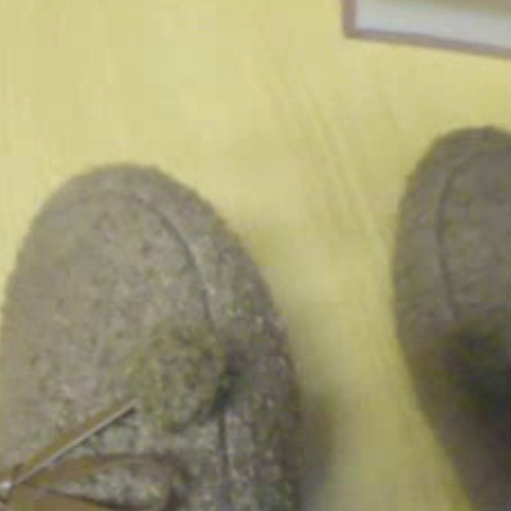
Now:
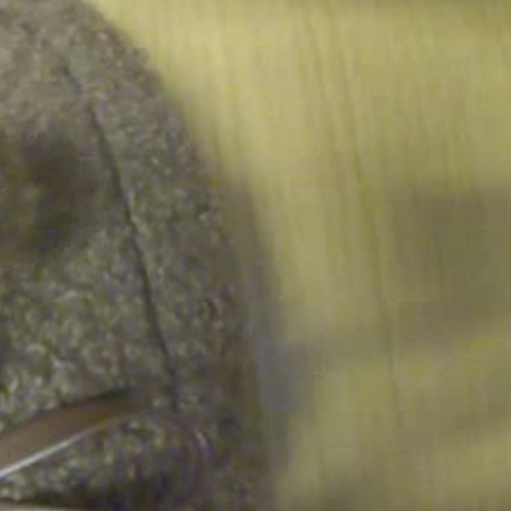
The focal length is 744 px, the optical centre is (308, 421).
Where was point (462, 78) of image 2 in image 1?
out of view
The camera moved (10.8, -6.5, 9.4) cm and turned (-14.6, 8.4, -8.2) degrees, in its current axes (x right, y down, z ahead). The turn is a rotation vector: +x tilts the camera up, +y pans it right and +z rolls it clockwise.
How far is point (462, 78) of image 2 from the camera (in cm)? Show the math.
Same point in image 1: out of view, so can't triangulate
Estimated depth ≈ 16.7 cm
